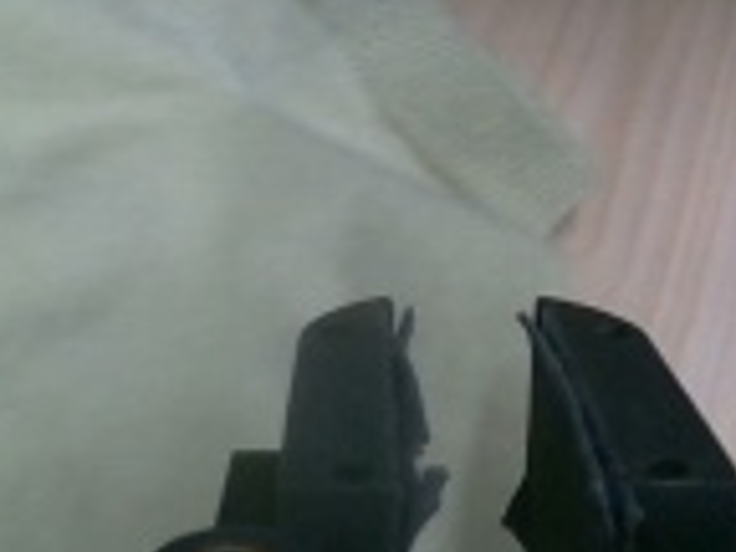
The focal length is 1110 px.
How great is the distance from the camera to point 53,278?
11.5 cm

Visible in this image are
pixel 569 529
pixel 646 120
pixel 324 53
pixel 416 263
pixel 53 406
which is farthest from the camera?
pixel 646 120

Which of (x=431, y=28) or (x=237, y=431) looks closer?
(x=237, y=431)

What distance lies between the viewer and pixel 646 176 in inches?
7.21

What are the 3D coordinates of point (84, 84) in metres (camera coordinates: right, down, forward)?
(-0.035, -0.023, 0.136)

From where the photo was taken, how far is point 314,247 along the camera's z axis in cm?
13.8

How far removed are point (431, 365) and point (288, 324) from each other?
0.061ft

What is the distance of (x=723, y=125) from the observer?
199mm

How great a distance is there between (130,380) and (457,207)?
6.3cm

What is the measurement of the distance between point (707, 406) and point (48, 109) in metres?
0.101

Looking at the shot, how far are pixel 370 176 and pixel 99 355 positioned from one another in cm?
5.4

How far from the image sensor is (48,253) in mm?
117

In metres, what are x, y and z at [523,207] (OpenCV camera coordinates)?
(0.023, -0.010, 0.166)

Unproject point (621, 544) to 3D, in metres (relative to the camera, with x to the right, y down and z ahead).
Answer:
(0.016, 0.017, 0.070)

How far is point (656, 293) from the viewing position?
0.559 ft

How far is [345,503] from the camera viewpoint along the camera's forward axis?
0.232ft

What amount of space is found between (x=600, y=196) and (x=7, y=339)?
0.330ft

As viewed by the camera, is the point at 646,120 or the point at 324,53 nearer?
the point at 324,53

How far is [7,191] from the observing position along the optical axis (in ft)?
0.416

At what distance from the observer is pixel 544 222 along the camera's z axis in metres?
0.166

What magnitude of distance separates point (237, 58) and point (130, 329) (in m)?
0.056

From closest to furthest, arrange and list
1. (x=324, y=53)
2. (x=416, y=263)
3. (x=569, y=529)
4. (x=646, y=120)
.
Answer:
(x=569, y=529) → (x=416, y=263) → (x=324, y=53) → (x=646, y=120)

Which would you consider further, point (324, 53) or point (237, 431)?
point (324, 53)
